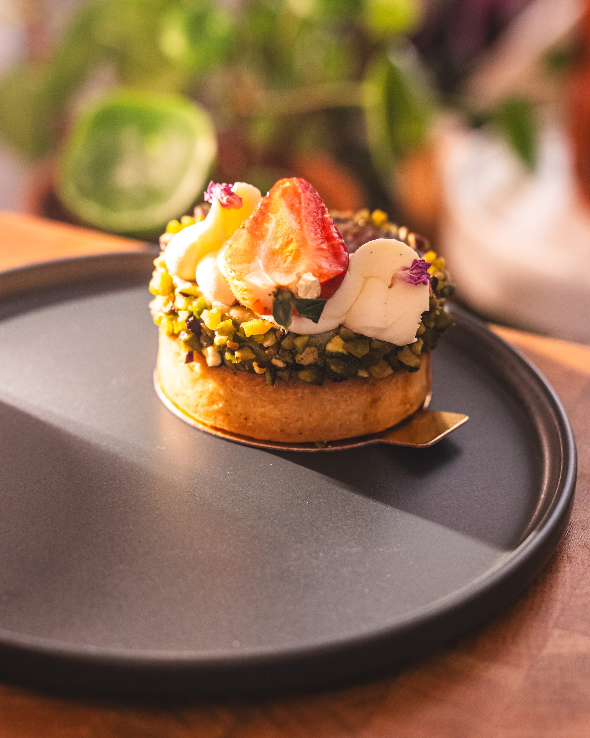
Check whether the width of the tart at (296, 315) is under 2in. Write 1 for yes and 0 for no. 0
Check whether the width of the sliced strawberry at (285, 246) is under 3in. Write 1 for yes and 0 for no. 1
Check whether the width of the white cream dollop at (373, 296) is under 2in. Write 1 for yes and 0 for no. 1
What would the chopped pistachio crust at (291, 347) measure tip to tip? Roughly 7.9cm.
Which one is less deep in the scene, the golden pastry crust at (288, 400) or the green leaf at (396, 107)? the golden pastry crust
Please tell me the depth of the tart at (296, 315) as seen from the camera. It's roughly 32.5cm from the lens.
